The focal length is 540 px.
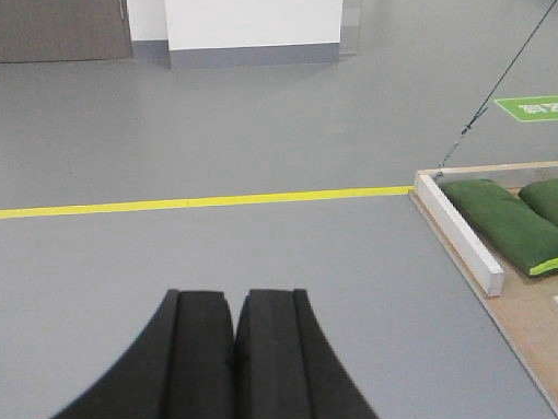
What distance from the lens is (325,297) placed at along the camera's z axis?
1.44m

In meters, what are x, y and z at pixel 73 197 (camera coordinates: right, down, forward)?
(-0.720, -0.042, 1.858)

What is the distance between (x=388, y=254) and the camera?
5.225 ft

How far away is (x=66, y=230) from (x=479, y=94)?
6.473 ft

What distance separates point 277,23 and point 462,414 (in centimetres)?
232.3

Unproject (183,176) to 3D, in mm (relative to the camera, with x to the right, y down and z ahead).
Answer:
(-355, -121, 1978)

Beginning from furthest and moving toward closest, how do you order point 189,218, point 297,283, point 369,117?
point 369,117, point 189,218, point 297,283

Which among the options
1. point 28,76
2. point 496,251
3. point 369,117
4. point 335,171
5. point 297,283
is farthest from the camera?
point 28,76

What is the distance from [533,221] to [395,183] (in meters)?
0.49

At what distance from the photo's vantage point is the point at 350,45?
10.405ft

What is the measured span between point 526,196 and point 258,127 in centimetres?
108.4

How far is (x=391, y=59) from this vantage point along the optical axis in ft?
10.10

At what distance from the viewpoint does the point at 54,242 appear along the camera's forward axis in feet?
5.36

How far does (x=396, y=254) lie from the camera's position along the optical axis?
5.226 feet

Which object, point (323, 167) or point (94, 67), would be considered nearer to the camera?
point (323, 167)

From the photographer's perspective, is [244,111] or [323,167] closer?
[323,167]

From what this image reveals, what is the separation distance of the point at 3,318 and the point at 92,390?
57.17 inches

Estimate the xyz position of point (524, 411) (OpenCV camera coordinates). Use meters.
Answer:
(0.494, 0.409, 1.160)

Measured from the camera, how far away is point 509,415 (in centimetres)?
115.4

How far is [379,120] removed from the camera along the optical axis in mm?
2398

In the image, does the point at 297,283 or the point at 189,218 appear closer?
the point at 297,283

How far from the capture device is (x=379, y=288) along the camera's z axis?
1471 millimetres

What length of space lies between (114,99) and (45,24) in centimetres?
83.4
